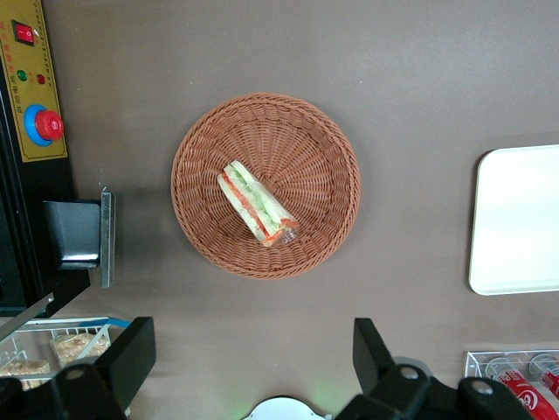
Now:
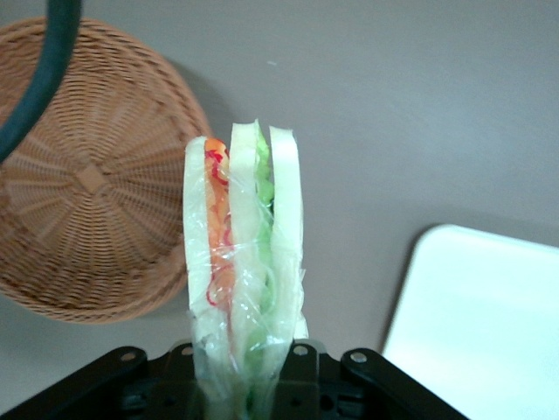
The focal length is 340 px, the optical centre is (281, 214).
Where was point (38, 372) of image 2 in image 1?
[250, 322]
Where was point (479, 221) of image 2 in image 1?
[515, 143]
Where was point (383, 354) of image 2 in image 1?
[472, 245]
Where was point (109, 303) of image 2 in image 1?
[300, 260]
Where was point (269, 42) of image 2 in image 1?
[357, 69]
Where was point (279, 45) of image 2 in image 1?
[364, 69]
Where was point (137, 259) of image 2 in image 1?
[304, 230]
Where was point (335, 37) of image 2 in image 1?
[398, 54]
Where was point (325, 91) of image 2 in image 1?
[399, 90]
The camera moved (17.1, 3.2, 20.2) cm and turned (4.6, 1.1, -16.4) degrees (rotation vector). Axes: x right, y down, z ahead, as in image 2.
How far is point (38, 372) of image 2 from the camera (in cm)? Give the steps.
In image 1: (250, 322)
Lens distortion: small
With the camera's turn undone = (250, 322) rotated by (-4.6, -1.1, 16.4) degrees = (208, 338)
Disparity in x = 208 - 38 = 170 px
Pixels from centre = 208 - 281 = -73 px
Depth = (focal length · move right - pixels from centre · move ahead) / disparity = (340 · 17.1 - (-73) · 20.2) / 170 = (5814 - (-1474.6)) / 170 = 7288.6 / 170 = 42.9 cm
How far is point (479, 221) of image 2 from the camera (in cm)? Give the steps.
In image 1: (515, 143)
Lens distortion: small
With the camera's turn undone = (515, 143) rotated by (-4.6, -1.1, 16.4) degrees = (511, 238)
Disparity in x = 511 - 479 = 32 px
Pixels from centre = 511 - 281 = 230 px
Depth = (focal length · move right - pixels from centre · move ahead) / disparity = (340 · 17.1 - 230 · 20.2) / 32 = (5814 - 4646) / 32 = 1168 / 32 = 36.5 cm
